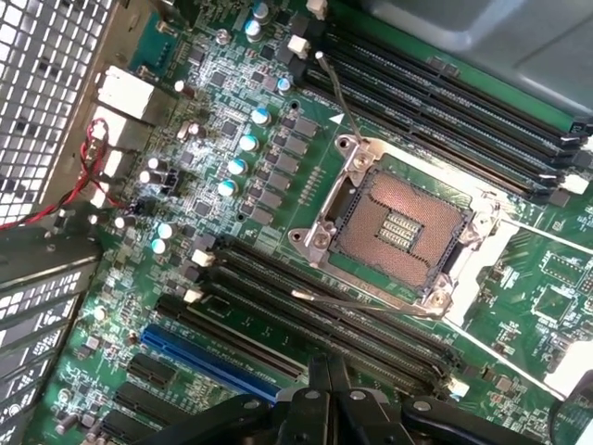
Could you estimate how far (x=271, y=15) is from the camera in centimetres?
18.8

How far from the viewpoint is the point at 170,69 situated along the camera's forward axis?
19.7 cm

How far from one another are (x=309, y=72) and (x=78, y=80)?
108mm

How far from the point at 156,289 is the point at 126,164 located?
7.3 centimetres

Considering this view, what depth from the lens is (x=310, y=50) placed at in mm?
180

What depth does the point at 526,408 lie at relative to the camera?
0.203m

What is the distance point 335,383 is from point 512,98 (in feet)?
0.541

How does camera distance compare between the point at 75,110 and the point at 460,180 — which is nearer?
the point at 75,110

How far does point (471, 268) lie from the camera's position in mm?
189

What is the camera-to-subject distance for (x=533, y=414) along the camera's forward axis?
203mm

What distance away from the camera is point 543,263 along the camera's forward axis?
19.4 cm

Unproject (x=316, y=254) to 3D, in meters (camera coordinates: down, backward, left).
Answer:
(0.015, -0.200, -0.011)

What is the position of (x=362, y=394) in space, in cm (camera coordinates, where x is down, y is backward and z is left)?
(5.0, -10.9, -2.0)

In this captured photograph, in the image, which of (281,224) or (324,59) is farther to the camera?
(281,224)

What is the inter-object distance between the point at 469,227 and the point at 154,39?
19.2 centimetres

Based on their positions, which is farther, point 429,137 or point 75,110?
point 429,137

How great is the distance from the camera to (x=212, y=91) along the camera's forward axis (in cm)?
19.7

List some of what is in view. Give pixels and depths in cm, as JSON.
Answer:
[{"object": "bare processor socket", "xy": [399, 227], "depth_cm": 19.7}]
